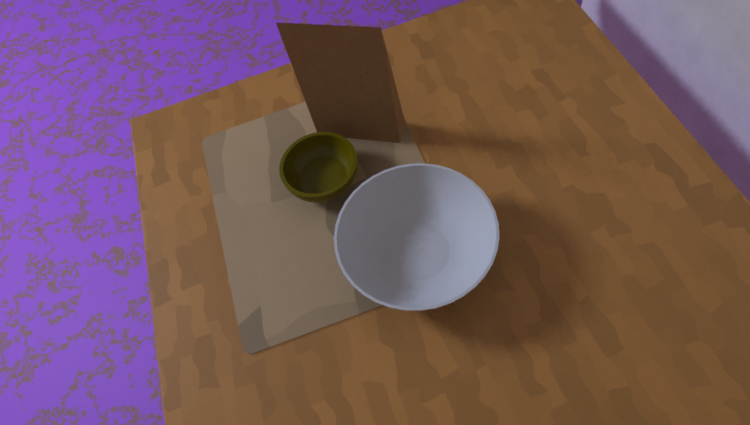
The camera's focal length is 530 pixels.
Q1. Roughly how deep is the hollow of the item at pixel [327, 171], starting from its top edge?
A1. 0.03 m.

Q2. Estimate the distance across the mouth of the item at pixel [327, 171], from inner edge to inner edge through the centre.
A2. 0.09 m.

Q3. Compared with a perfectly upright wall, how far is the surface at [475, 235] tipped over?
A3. 46 degrees.

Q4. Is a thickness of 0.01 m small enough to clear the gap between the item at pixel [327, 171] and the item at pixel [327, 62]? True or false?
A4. True.

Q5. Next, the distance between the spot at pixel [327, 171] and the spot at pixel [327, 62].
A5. 0.14 m.

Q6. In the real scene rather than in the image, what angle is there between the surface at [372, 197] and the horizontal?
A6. 58 degrees.

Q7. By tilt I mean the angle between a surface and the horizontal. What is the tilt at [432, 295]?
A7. 39 degrees.

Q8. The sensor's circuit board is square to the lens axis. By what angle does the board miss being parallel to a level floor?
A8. 31 degrees.

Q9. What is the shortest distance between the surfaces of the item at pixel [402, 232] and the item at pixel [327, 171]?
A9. 0.03 m.

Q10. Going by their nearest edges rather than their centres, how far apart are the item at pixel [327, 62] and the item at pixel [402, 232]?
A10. 0.07 m.

